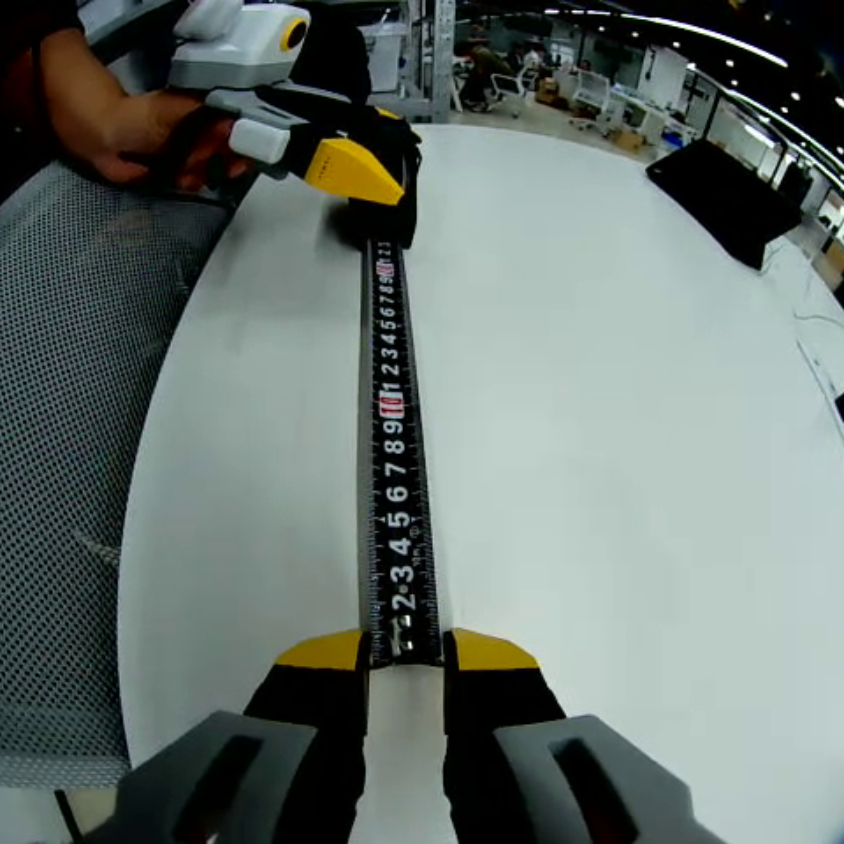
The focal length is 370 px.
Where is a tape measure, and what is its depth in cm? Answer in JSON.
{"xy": [400, 584], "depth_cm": 12.5}
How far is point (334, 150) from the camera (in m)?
0.130
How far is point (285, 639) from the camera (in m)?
0.126
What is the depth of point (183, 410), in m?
0.169
